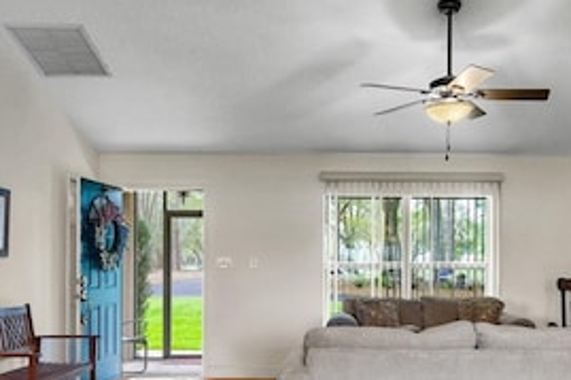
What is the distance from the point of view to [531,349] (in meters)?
2.40

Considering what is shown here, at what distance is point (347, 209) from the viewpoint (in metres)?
6.62

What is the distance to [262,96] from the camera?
5.47 metres

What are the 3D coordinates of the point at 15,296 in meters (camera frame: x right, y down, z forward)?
(-2.05, 0.84, 4.89)

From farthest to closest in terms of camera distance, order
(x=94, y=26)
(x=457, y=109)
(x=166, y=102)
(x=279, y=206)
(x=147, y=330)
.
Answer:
1. (x=147, y=330)
2. (x=279, y=206)
3. (x=166, y=102)
4. (x=94, y=26)
5. (x=457, y=109)

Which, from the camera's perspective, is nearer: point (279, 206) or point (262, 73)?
point (262, 73)

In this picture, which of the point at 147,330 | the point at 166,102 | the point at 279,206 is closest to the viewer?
the point at 166,102

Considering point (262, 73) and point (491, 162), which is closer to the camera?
point (262, 73)

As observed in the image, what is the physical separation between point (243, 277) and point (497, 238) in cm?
274

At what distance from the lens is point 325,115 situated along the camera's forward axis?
5761 mm

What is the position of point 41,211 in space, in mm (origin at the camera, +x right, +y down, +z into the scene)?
(-2018, 207, 5388)

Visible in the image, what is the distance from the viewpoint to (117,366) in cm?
627

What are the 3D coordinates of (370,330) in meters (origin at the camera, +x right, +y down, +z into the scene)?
(0.38, 0.62, 2.63)

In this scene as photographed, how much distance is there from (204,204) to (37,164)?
1820 mm

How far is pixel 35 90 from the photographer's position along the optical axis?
5.36m

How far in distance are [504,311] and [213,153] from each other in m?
3.43

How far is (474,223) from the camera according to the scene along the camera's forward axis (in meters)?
6.52

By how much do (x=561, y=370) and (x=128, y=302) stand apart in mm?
6451

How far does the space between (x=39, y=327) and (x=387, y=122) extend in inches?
140

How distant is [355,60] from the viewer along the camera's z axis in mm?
4856

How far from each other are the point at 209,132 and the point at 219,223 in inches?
39.7

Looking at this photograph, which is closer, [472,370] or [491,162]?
[472,370]

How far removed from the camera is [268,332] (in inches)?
254
